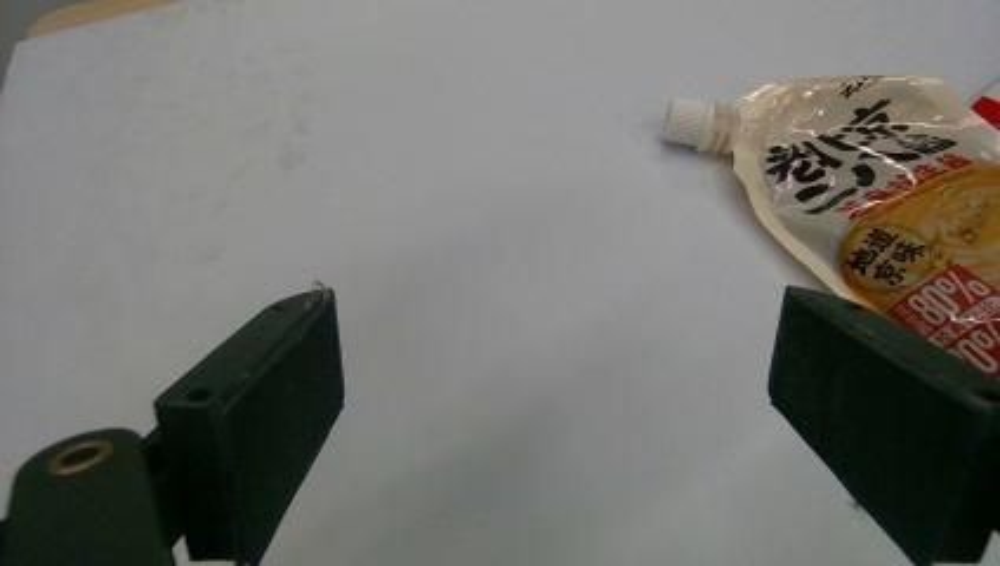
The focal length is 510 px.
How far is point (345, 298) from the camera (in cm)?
17.8
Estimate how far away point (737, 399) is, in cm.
15.0
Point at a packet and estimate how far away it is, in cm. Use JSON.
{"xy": [866, 152], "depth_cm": 19.0}
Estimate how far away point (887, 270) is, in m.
0.158
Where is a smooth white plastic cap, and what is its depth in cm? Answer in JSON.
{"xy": [689, 126], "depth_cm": 20.4}
